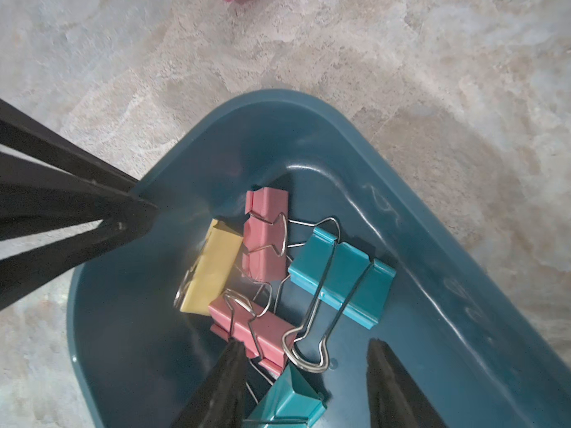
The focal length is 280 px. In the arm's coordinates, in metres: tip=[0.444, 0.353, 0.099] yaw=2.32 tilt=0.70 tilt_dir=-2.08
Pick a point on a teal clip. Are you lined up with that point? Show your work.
Teal clip: at (291, 399)
Spot straight below the gripper: (338, 311)
Error right in the picture: about -0.023 m
Error up in the picture: about -0.039 m
Picture right, in the arm's axes = (cos(yaw), sin(yaw)) = (cos(2.32), sin(2.32)) = (-0.681, 0.732)
Picture up, in the arm's axes = (-sin(yaw), cos(yaw)) = (-0.732, -0.681)
Move = error right * picture right + error up * picture up = -0.023 * (-0.681, 0.732) + (-0.039) * (-0.732, -0.681) = (0.044, 0.010) m
Target = tip + move = (0.444, 0.353) + (0.044, 0.010) = (0.488, 0.363) m
Distance to move = sqrt(0.044^2 + 0.010^2) = 0.045 m
Lined up (within 0.02 m)? 0.045 >= 0.02, so no
